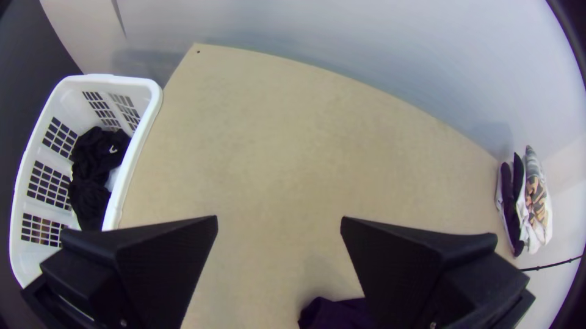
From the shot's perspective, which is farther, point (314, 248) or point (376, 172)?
point (376, 172)

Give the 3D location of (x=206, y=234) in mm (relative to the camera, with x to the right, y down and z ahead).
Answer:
(-34, 31, 92)

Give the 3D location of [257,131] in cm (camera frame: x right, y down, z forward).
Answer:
(-3.1, -5.6, 31.6)

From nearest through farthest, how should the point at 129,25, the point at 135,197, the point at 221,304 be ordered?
the point at 221,304
the point at 135,197
the point at 129,25

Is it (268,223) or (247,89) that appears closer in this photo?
(268,223)

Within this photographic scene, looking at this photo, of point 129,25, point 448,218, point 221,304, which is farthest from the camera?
point 129,25

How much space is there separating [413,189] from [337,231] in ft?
0.569

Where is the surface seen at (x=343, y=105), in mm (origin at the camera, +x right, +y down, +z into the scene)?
(119, -115, 357)

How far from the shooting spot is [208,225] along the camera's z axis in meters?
0.095

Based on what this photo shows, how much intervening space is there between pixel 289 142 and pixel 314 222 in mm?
124

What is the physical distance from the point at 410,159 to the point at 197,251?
39.0 centimetres

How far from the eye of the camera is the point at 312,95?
0.353 metres

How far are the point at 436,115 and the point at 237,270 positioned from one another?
67.6cm

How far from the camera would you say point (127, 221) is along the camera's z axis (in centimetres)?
24.6

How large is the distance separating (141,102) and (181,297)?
40.4 cm

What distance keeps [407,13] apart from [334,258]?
19.40 inches

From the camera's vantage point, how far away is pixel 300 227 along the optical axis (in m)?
0.280

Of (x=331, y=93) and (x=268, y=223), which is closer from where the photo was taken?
(x=268, y=223)

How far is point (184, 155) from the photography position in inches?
11.41

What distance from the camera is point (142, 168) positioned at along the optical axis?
273 millimetres

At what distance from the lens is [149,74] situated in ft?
2.152

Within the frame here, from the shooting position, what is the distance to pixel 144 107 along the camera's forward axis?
0.354 meters

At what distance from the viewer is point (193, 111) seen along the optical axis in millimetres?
313
